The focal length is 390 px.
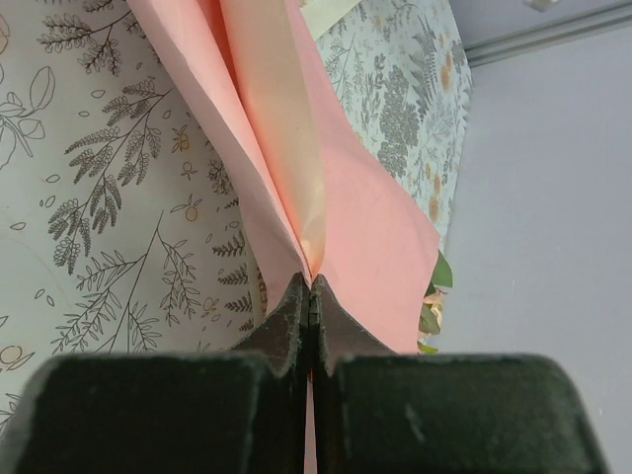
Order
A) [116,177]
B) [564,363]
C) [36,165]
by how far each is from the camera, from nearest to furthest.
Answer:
[36,165]
[116,177]
[564,363]

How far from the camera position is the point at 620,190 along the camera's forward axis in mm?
497

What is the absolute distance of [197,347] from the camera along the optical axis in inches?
8.93

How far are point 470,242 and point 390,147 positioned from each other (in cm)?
22.8

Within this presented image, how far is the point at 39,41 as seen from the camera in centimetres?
16.6

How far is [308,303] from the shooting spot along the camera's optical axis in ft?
0.373

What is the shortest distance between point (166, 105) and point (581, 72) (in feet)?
2.240

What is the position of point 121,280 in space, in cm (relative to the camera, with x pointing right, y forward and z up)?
(-9.7, 19.4, -2.1)

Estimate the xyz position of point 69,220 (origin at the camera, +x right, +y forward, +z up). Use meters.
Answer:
(-0.112, 0.175, 0.008)

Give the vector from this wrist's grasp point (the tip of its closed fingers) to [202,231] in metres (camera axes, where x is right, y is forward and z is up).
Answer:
(-0.065, 0.085, 0.022)

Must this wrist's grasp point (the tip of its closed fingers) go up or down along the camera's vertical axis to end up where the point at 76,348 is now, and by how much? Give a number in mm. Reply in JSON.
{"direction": "down", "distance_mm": 33}

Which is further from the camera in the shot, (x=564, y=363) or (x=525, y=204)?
(x=525, y=204)

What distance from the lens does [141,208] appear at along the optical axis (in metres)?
0.203

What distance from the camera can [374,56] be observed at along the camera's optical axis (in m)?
0.415

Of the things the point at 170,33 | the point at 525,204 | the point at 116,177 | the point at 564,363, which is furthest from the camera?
the point at 525,204

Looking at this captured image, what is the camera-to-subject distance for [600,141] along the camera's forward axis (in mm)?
544

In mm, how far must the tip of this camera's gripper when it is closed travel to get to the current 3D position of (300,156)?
48

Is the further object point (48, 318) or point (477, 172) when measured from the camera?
point (477, 172)

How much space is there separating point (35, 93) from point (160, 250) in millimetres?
91

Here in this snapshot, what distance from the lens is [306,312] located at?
10.7 cm

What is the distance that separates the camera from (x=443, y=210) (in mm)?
592

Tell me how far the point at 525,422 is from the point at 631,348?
51.1cm

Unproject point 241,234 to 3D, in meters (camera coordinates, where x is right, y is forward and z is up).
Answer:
(-0.049, 0.259, 0.003)

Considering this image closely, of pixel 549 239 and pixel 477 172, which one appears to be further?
pixel 477 172

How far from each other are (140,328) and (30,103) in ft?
0.379

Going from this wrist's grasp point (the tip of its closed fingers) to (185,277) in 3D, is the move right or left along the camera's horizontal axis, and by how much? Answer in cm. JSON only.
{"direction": "left", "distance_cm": 7.3}

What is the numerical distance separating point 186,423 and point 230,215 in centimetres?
22.8
